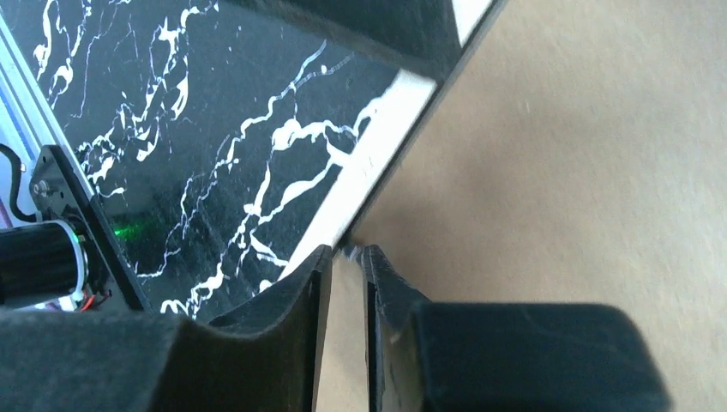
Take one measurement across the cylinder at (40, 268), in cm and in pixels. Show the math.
Physical size ≈ 6.1 cm
Endpoints: (32, 224), (46, 300)
Size in pixels = sqrt((46 - 32)^2 + (300 - 224)^2) = 77 px
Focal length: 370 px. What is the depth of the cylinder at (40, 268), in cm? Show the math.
Distance from the camera = focal length * physical size / size in pixels = 370 * 6.1 / 77 = 29.3 cm
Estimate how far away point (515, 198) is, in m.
0.13
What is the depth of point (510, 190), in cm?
12.7
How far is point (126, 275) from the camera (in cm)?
29.2
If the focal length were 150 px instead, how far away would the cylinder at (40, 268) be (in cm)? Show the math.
Distance from the camera = focal length * physical size / size in pixels = 150 * 6.1 / 77 = 11.9 cm
